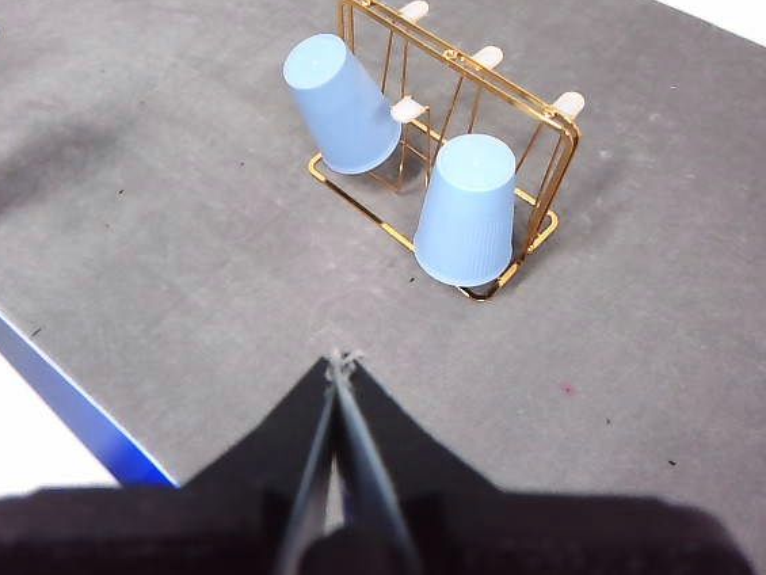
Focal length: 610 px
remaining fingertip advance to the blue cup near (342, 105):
0.357m
